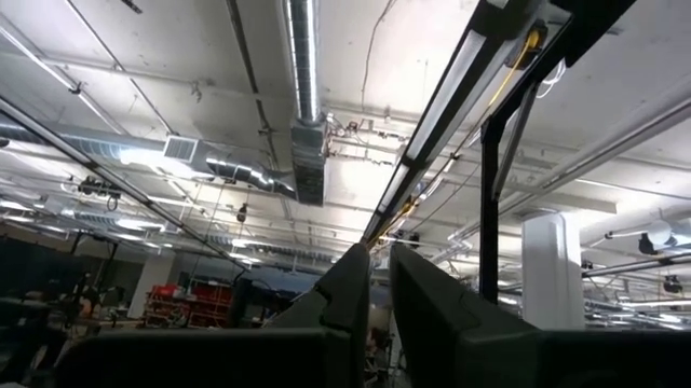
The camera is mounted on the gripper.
Query: what depth is the point at 355,63 at
A: 4.0ft B: 8.6ft
Result: B
Query: what depth is the point at 65,106 at
A: 45.2ft B: 18.6ft C: 29.0ft D: 11.9ft
Result: D
Query: what depth is the point at 482,239 at
A: 9.9ft B: 4.4ft C: 6.6ft D: 2.9ft
Result: D
Query: what depth is the point at 457,22 at
A: 4.8ft B: 7.2ft
Result: B
Query: what depth is the point at 161,29 at
A: 52.6ft B: 28.7ft C: 8.5ft D: 15.7ft
Result: C
Query: what depth is the point at 103,226 at
A: 10.6ft B: 18.7ft
Result: B
Query: In this picture, how far from the camera is the point at 77,182?
A: 17.0ft B: 11.0ft
Result: A
Query: From the point at 482,239, how far is the point at 77,182?
A: 5.1ft B: 2.6ft C: 20.2ft D: 10.1ft
Result: C
